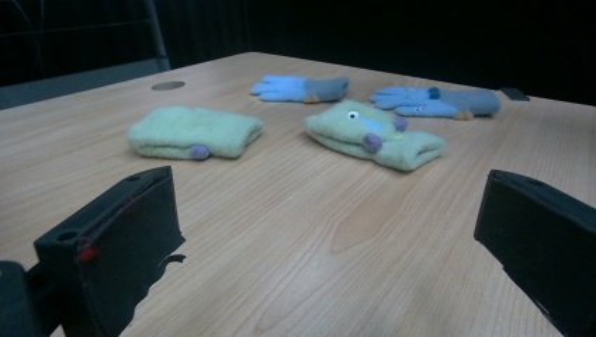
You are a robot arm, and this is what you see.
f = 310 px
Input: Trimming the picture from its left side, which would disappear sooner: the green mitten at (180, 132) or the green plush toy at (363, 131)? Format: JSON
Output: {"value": "the green mitten"}
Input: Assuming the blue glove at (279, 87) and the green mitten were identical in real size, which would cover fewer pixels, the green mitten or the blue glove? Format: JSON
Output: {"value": "the blue glove"}
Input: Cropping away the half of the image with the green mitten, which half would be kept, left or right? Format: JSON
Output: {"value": "right"}
